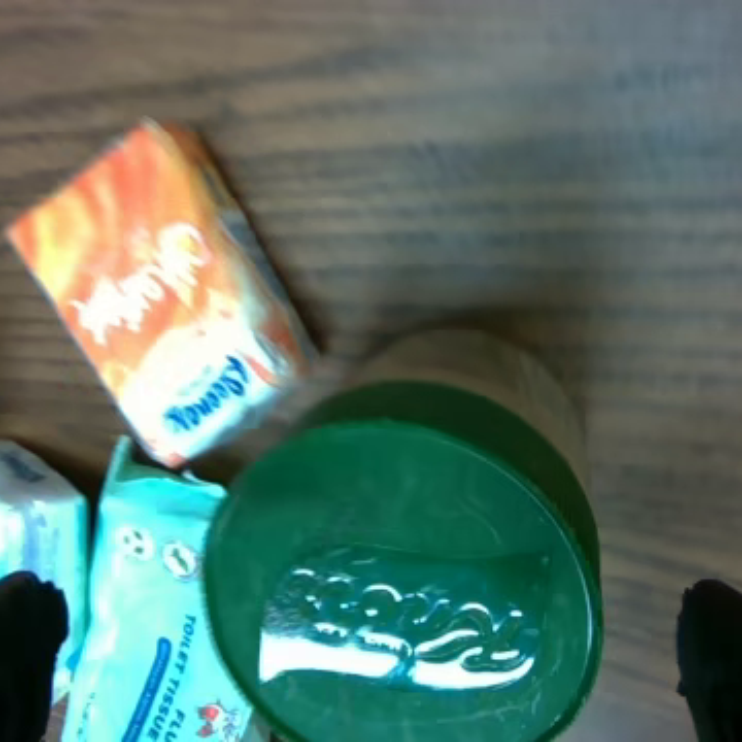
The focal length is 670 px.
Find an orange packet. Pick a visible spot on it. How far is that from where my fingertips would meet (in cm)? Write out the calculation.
Where the fingertips would meet: pixel (380, 613), depth ~ 9.5 cm
Orange packet: pixel (137, 246), depth ~ 16.3 cm
Forward = object depth - fingertip depth = 16.3 - 9.5 = 6.8 cm
Right of the fingertips ~ -6.0 cm
Down from the fingertips ~ -6.5 cm
Distance = sqrt(forward**2 + right**2 + down**2) = sqrt(6.8**2 + (-6.0)**2 + (-6.5)**2) = 11.2 cm
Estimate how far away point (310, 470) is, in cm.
10.5
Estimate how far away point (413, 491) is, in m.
0.102
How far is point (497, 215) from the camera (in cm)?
17.0
